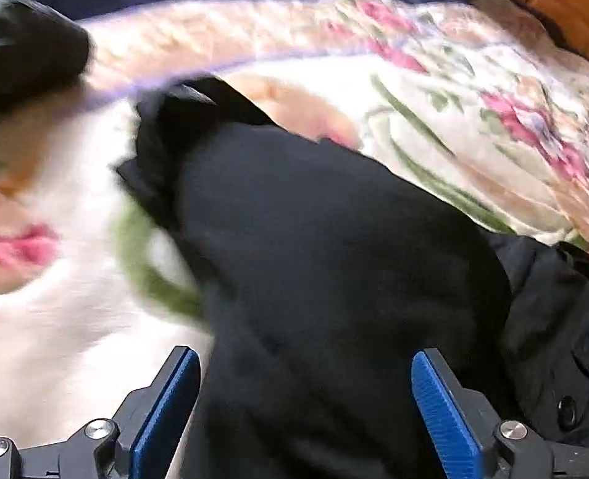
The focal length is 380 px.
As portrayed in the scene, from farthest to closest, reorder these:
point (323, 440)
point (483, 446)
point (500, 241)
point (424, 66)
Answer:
point (424, 66) > point (500, 241) > point (323, 440) > point (483, 446)

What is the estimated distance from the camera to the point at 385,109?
1.007 feet

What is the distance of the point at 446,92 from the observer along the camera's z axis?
1.261ft

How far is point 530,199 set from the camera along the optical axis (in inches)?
12.48

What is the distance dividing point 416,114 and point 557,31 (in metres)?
1.423

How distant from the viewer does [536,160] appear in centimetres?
37.9

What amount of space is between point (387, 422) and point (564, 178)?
42.2 cm

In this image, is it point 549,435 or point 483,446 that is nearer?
point 483,446

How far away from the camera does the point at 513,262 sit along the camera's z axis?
0.229 metres

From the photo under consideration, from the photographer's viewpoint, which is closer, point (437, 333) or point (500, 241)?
point (437, 333)

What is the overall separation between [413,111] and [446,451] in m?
0.305

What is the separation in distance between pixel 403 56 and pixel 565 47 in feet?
4.255

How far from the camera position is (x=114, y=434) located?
6.7cm

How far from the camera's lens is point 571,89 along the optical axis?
29.91 inches

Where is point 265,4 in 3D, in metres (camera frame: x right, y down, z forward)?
(-0.035, -0.266, 0.385)

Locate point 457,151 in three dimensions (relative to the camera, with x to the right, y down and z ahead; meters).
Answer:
(0.140, -0.077, 0.313)

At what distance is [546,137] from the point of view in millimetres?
438

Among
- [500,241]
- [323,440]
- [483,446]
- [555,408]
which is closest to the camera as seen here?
[483,446]

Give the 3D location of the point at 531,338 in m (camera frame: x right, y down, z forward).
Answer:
(0.139, 0.058, 0.194)

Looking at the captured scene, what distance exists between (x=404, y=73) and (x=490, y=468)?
387 millimetres

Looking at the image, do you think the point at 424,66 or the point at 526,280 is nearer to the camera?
the point at 526,280

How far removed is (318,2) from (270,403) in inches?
19.01

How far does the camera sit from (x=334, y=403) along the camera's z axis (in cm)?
11.8
